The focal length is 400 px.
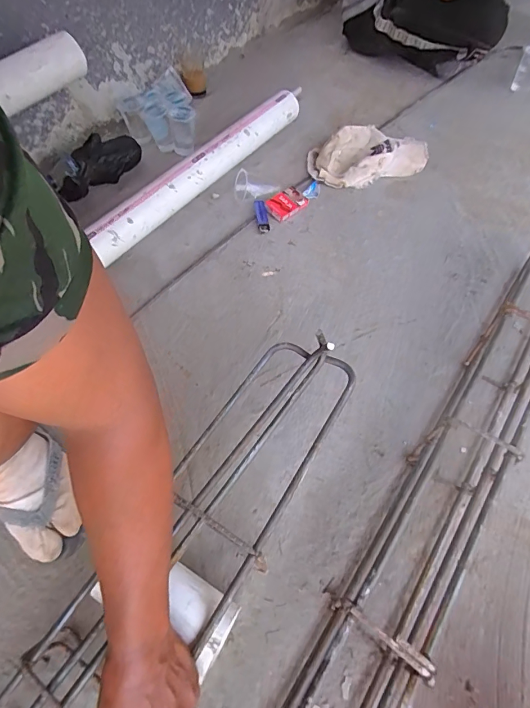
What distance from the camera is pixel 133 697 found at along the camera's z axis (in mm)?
340

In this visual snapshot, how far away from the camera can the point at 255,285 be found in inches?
30.98

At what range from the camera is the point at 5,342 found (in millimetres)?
176

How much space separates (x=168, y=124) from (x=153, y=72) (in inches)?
12.10

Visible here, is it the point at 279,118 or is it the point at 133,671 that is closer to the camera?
the point at 133,671

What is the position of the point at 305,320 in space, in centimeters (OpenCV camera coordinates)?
(7.2, -6.3, 72.8)

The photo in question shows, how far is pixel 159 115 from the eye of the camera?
3.221ft

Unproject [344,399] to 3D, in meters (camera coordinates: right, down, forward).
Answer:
(0.102, 0.058, 0.526)

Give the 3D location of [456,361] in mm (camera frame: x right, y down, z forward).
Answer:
(321, 10, 688)

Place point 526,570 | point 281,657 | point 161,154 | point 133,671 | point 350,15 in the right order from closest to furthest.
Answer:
point 133,671, point 281,657, point 526,570, point 161,154, point 350,15

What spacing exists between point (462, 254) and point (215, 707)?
841 mm

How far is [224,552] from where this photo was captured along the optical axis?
1.725 ft

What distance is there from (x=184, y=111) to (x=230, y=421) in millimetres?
844

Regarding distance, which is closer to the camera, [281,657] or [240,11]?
[281,657]

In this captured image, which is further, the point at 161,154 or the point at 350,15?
the point at 350,15

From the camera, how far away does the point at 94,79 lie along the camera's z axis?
1.02 meters

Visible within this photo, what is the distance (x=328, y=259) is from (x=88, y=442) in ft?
2.13

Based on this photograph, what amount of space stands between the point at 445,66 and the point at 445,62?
0.074ft

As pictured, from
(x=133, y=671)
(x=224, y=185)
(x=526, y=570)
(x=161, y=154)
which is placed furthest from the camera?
(x=161, y=154)

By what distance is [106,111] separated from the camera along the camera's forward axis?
107.7cm

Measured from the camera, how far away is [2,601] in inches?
19.75

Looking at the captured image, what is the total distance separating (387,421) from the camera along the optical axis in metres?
0.63

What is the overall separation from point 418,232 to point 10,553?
919 mm
